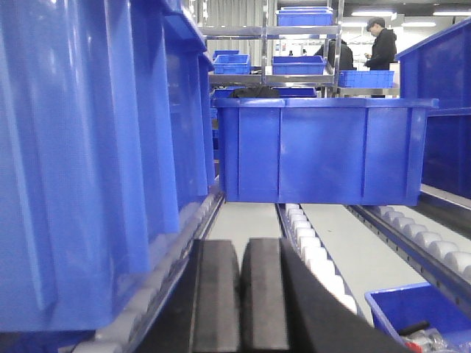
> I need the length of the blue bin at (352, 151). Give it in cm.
My estimate is 32.4 centimeters.
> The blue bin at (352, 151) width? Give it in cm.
16.9 centimeters wide.
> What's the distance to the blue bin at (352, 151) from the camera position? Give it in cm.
That's 58.2 centimeters.
